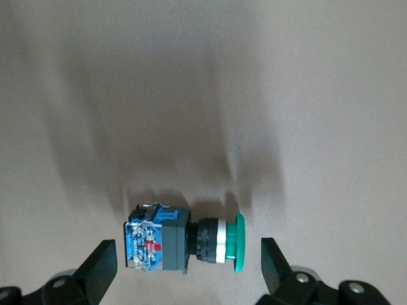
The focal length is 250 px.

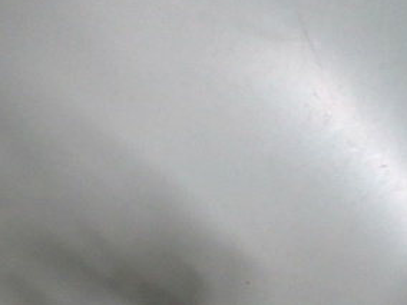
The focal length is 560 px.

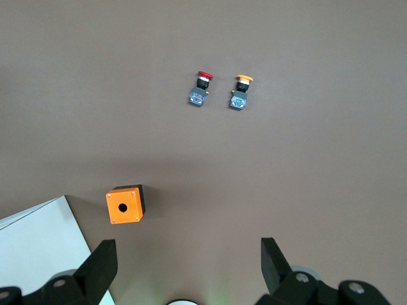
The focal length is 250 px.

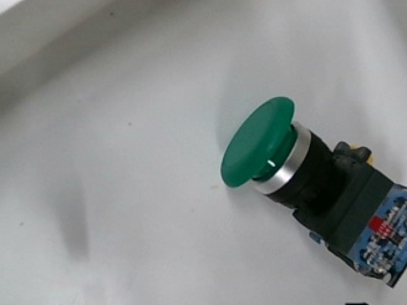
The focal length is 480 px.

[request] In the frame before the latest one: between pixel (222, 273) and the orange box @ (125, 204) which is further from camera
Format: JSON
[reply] {"estimate": "pixel (222, 273)"}
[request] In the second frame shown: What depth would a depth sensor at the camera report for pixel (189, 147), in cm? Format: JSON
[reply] {"estimate_cm": 16.2}
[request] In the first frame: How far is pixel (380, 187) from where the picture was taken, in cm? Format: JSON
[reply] {"estimate_cm": 17.4}
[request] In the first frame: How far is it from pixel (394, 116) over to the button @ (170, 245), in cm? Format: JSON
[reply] {"estimate_cm": 17.2}
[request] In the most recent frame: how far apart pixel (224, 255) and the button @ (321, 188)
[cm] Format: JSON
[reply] {"estimate_cm": 5.1}
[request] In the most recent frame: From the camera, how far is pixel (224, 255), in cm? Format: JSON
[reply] {"estimate_cm": 19.8}
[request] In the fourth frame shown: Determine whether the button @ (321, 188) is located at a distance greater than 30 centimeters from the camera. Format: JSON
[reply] {"estimate": false}
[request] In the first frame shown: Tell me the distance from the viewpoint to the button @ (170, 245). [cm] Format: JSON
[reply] {"estimate_cm": 15.5}
